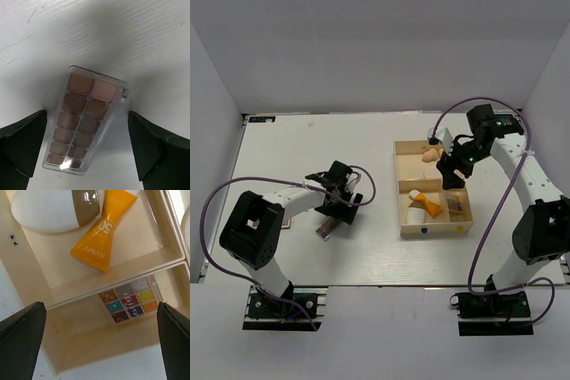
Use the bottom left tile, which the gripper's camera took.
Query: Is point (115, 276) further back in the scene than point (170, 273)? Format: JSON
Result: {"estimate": false}
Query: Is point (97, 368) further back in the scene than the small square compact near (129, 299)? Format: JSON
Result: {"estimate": true}
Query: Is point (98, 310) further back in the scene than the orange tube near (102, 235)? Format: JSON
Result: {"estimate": true}
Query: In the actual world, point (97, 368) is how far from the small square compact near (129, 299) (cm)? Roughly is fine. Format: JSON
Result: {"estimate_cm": 12}
